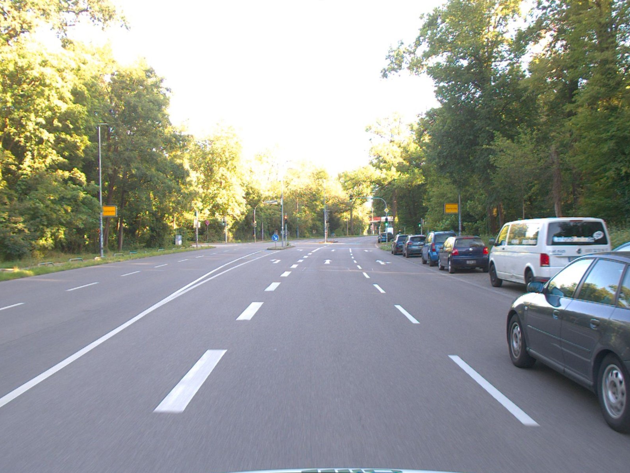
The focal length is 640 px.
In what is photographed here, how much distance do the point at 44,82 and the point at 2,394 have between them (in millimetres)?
34014

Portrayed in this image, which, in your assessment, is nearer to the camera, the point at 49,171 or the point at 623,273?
the point at 623,273

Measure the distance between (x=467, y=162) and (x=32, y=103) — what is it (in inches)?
1062

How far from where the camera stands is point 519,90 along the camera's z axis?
38117 mm

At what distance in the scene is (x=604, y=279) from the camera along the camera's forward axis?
5.86m

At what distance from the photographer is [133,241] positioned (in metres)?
62.3

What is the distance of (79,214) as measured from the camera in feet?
132

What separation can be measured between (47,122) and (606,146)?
29.6 m

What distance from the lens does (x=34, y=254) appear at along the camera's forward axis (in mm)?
34949

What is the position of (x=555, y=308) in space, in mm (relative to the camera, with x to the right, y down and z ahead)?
(2476, 707, 6523)

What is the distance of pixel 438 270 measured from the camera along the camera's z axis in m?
27.9

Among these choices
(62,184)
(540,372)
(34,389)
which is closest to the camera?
(34,389)

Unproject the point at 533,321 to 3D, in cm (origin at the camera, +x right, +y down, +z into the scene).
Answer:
(252, 93, 733)

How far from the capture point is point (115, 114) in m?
48.8

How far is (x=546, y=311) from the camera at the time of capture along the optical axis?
269 inches

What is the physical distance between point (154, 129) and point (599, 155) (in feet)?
104

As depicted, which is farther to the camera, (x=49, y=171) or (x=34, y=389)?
(x=49, y=171)

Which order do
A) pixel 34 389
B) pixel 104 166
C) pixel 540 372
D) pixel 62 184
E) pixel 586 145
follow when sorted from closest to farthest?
pixel 34 389 < pixel 540 372 < pixel 586 145 < pixel 62 184 < pixel 104 166

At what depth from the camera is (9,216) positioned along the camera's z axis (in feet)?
106

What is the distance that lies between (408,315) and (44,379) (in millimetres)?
7246

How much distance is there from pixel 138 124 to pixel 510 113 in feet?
96.6

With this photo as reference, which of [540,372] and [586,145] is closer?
[540,372]

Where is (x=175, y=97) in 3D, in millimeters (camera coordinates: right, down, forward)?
(-14193, -13459, 64632)
